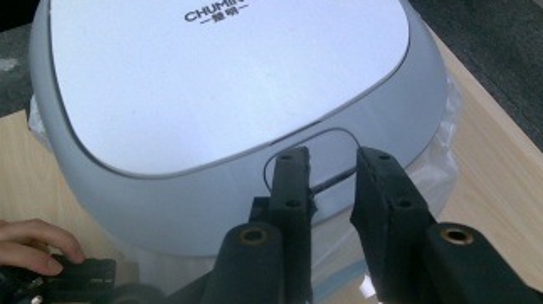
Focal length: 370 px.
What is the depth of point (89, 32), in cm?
17.9
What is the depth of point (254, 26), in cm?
17.8
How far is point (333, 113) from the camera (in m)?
0.157
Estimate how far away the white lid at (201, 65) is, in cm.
17.4
